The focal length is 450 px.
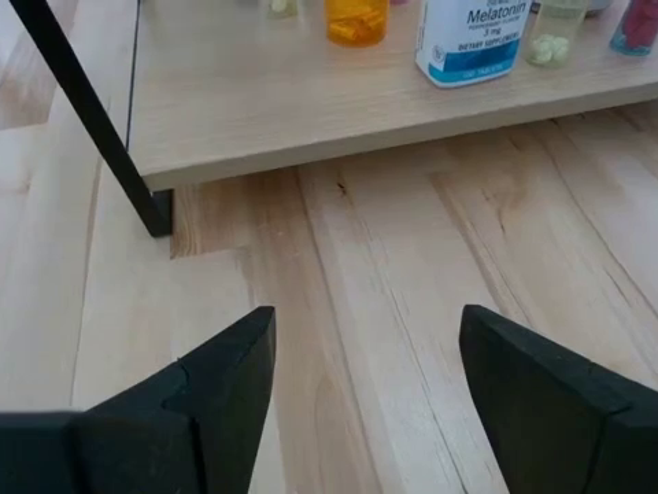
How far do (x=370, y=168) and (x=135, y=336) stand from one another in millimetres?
163

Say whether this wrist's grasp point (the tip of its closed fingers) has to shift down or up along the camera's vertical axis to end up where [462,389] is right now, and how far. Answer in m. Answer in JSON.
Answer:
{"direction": "down", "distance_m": 0.042}

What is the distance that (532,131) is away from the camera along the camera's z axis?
29.4 cm

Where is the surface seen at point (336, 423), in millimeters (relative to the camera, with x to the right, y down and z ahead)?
(3, 73, 187)

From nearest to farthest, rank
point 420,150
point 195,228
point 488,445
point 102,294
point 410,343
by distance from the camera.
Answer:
point 488,445 < point 410,343 < point 102,294 < point 195,228 < point 420,150

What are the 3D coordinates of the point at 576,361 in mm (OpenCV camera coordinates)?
(42, 19, 75)

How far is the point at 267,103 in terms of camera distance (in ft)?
0.812

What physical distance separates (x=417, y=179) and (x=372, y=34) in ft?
0.307

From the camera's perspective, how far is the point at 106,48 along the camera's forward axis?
1.250 ft

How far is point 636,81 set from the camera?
0.809 feet

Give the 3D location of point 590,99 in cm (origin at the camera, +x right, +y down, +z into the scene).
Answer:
(14.4, -8.1, 24.4)

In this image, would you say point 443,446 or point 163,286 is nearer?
point 443,446

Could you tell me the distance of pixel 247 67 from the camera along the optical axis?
0.888 feet

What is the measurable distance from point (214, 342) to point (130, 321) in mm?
155

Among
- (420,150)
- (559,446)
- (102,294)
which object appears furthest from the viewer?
(420,150)

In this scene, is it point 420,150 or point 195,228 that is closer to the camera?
point 195,228

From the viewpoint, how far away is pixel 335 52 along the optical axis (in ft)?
0.907

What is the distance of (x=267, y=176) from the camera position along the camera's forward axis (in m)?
0.278

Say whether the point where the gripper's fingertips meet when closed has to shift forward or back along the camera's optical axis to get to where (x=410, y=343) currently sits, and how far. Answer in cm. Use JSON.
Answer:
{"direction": "forward", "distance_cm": 9.8}

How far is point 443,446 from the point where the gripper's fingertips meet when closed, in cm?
9.9

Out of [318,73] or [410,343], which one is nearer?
[410,343]

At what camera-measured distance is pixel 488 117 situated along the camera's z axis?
238 millimetres

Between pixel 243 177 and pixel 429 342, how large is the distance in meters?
0.149

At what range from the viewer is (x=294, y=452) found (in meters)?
0.180

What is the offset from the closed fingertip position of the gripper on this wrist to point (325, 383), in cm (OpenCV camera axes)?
(-1.3, 4.1, 8.8)

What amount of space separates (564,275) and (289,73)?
0.188 metres

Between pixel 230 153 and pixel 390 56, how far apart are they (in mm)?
119
